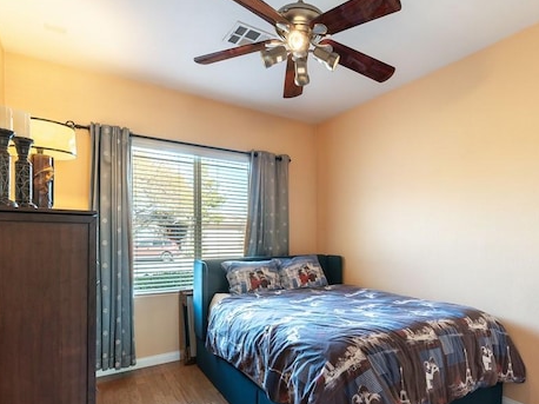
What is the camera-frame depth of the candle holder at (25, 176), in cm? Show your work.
Edges: (22, 136), (24, 207)
True size across the view ≈ 39.5 cm
Size in the image = √((24 - 22)² + (207 - 136)²) = 71 px
Focal length ≈ 330 px
Depth = focal length · true size / size in the image = 330 · 39.5 / 71 = 183.6 cm
